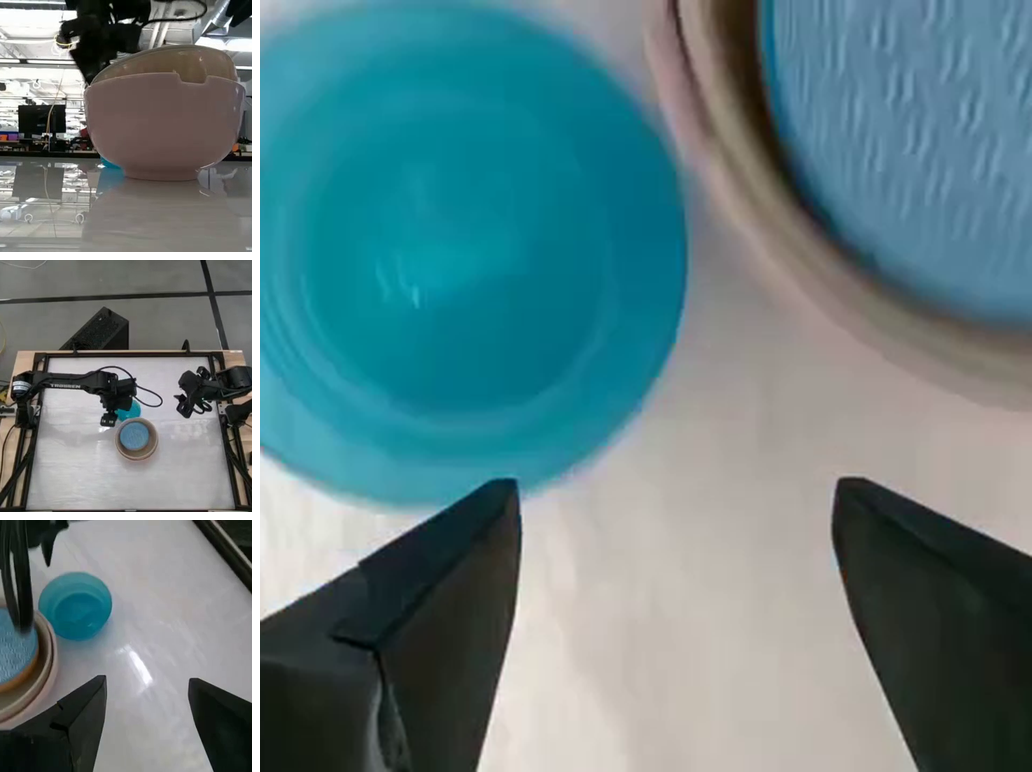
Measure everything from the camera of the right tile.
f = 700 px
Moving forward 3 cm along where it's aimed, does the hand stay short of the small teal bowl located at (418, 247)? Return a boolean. true
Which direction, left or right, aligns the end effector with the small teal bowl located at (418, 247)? left
